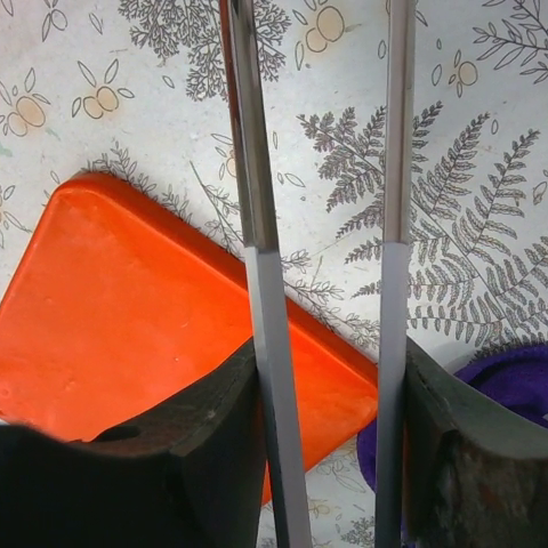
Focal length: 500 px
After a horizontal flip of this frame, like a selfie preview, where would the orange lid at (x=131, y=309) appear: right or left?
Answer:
Right
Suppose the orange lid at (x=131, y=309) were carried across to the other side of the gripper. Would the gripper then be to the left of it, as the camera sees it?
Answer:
Yes
